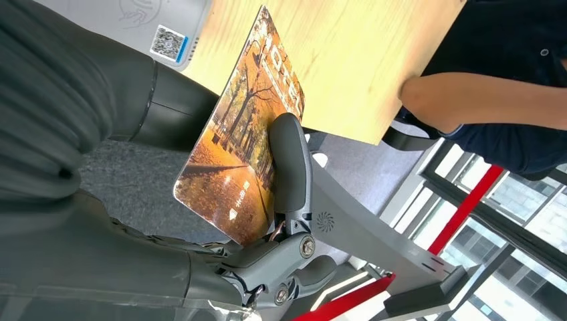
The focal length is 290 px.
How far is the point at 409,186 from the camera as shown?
3.18m

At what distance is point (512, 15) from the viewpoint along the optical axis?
60.0cm

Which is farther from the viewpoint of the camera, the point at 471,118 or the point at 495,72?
the point at 495,72

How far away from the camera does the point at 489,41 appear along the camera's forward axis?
1.975 ft

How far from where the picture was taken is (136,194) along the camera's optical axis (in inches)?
47.84

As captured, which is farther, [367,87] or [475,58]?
[475,58]

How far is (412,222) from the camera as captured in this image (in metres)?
3.52

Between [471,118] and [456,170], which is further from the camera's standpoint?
[456,170]

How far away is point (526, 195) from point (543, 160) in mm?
2842

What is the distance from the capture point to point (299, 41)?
1.083ft

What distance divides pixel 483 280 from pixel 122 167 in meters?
3.31

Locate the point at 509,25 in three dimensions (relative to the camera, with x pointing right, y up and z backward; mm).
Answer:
(472, 290, -592)

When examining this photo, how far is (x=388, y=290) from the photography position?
1052 mm

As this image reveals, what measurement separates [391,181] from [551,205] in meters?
1.36

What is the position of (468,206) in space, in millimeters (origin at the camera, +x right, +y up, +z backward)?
(806, -182, -1241)

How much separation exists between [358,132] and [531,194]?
3068 mm

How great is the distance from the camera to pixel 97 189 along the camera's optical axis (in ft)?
3.58
